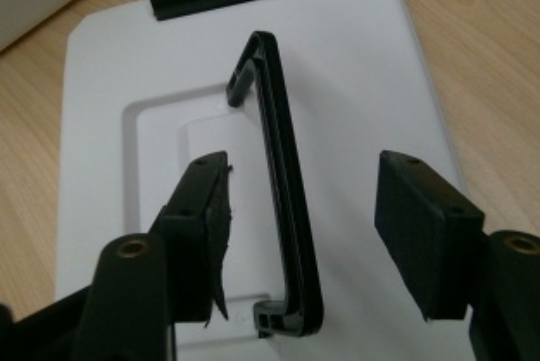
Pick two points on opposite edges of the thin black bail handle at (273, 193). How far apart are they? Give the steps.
Actual span ≈ 10.6 cm
Edge pixels: (254, 31), (291, 335)
Span in the image = √((291 - 254)² + (335 - 31)²) = 306 px
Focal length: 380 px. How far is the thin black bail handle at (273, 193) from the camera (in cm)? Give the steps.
Distance = focal length · actual span / span in the image = 380 · 10.6 / 306 = 13.2 cm
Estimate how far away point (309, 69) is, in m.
0.179
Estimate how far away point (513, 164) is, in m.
0.173
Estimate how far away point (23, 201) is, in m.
0.201
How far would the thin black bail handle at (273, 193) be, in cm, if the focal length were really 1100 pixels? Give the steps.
Distance = focal length · actual span / span in the image = 1100 · 10.6 / 306 = 38.1 cm
